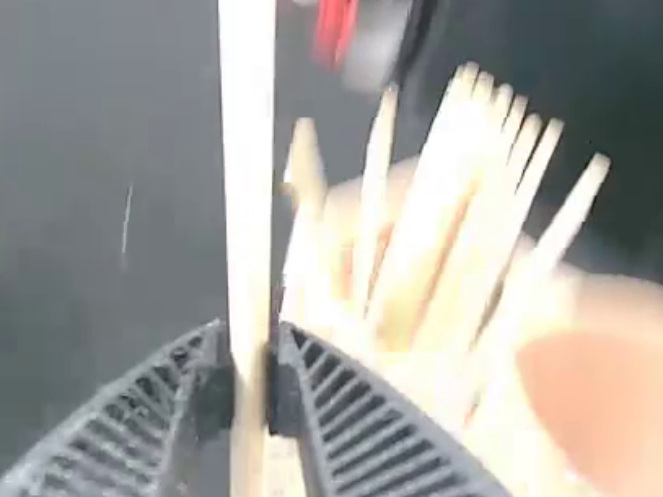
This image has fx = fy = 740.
- How far off is the spot at pixel column 567, row 109 from whoever took this picture?
- 69.4 cm
- please estimate depth for the spot at pixel column 132, row 21
- 56.8 cm
- please estimate depth for the spot at pixel column 100, row 4
- 57.6 cm
- Give the depth of the spot at pixel column 611, row 113 relative to the camera.
- 66.8 cm
